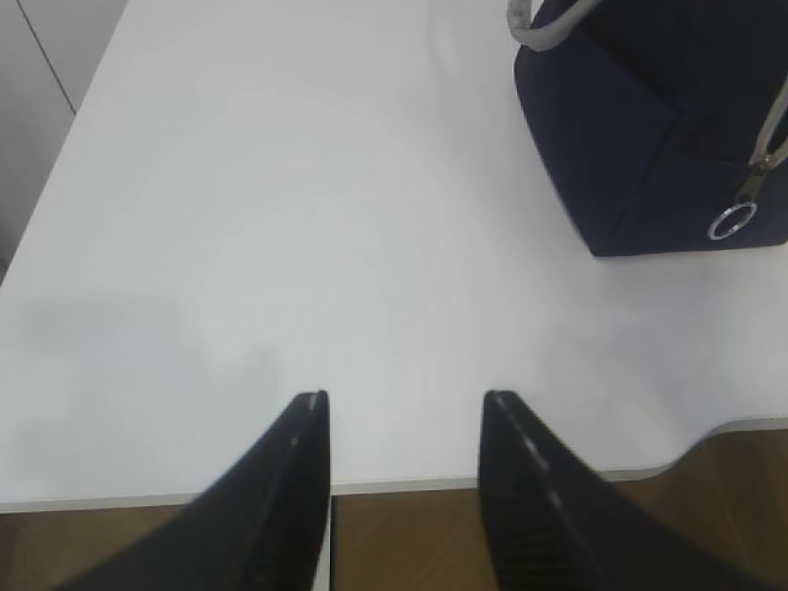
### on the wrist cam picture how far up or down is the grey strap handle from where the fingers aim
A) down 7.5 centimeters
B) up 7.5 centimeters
B

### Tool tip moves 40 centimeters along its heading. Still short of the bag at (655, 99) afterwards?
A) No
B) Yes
A

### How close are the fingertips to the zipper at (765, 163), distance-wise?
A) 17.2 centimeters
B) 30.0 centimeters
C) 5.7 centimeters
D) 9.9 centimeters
B

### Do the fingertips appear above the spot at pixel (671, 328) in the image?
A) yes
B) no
B

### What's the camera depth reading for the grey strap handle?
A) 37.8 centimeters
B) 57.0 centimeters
A

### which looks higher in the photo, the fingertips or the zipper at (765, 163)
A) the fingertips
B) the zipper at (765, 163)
B

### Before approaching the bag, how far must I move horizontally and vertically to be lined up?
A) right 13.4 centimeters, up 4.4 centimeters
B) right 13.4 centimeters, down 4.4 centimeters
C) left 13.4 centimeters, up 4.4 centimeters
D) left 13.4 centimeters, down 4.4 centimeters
A

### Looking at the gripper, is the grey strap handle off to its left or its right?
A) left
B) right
B

